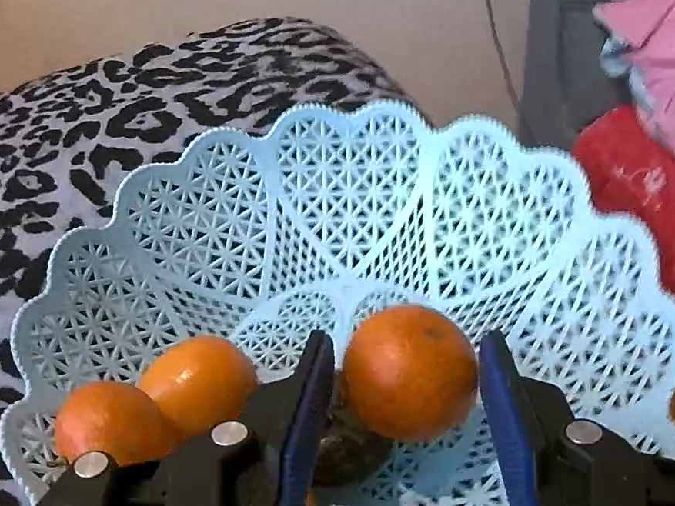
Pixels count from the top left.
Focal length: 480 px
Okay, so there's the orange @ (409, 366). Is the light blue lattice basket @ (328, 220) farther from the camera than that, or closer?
farther
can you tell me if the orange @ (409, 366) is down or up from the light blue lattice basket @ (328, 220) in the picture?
down
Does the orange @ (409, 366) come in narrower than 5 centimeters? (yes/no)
yes
